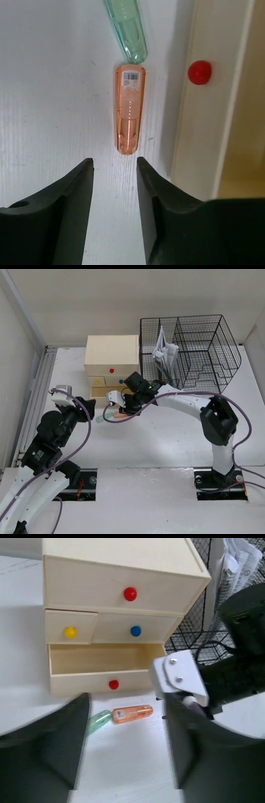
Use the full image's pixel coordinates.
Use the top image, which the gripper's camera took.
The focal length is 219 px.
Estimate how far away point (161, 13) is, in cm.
18.9
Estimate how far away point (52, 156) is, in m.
0.21
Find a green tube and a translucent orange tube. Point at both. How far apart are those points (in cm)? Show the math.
Green tube: at (126, 28), depth: about 18.8 cm
Translucent orange tube: at (128, 110), depth: about 19.4 cm
Gap across the image: about 7.1 cm
Depth gap = 19.4 - 18.8 = 0.6 cm
Distance = sqrt(gap across the image^2 + depth gap^2) = sqrt(7.1^2 + 0.6^2) = 7.1 cm
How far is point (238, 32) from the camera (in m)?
0.14
